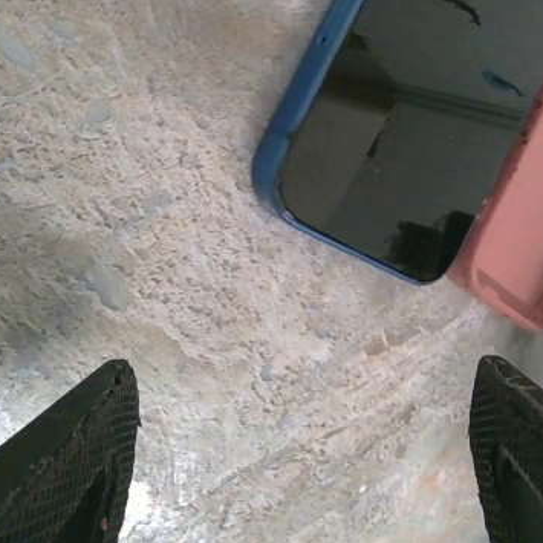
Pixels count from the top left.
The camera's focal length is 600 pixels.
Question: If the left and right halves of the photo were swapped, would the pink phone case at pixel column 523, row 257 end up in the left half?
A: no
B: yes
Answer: B: yes

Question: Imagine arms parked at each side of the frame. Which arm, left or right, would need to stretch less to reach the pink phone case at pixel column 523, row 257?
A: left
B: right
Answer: B: right

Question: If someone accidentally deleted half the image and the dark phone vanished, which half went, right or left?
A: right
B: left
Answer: A: right

